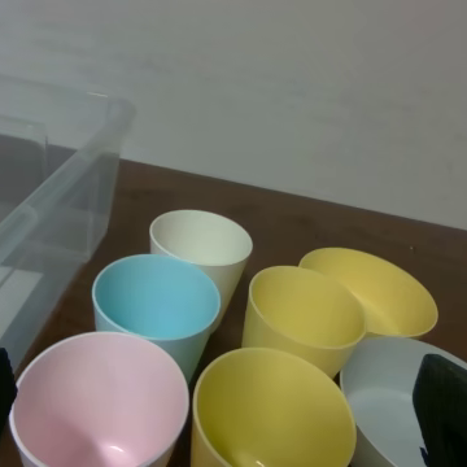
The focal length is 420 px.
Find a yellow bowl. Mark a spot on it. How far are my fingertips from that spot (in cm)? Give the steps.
Where the fingertips would meet: at (206, 386), depth ≈ 9.5 cm
Yellow bowl: at (305, 313), depth ≈ 31.1 cm
Ahead = object depth − fingertip depth = 31.1 − 9.5 = 21.6 cm
Right of the fingertips ≈ 7.2 cm
Down from the fingertips ≈ 2.5 cm
Total distance = √(ahead² + right² + down²) = √(21.6² + 7.2² + 2.5²) = 22.9 cm
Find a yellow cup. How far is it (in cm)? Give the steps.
Location: (397, 300)
Edge pixels: (333, 248), (421, 334)
Size in pixels = √((421 − 333)² + (334 − 248)²) = 123 px
Actual size ≈ 10.7 cm
Depth = focal length × actual size ÷ size in pixels = 420 × 10.7 ÷ 123 = 36.5 cm
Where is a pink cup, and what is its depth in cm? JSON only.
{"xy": [100, 406], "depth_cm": 23.6}
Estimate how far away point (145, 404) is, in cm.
22.6
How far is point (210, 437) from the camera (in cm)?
24.2
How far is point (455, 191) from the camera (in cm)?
58.3
